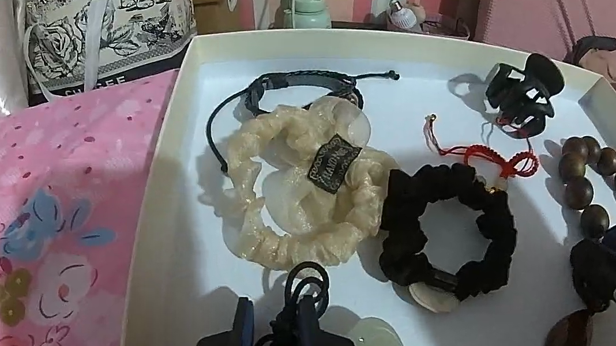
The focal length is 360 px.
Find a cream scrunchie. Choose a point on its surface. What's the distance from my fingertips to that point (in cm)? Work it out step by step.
Where the fingertips would meet: pixel (273, 314), depth ≈ 13.1 cm
Cream scrunchie: pixel (340, 219), depth ≈ 14.0 cm
Ahead = object depth - fingertip depth = 14.0 - 13.1 = 0.9 cm
Right of the fingertips ≈ 2.6 cm
Down from the fingertips ≈ -3.6 cm
Distance = √(ahead² + right² + down²) = √(0.9² + 2.6² + (-3.6)²) = 4.5 cm
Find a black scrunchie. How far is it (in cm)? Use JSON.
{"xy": [404, 263], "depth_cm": 13.0}
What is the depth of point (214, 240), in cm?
15.2
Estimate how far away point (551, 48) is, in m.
0.611
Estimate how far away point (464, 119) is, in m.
0.191
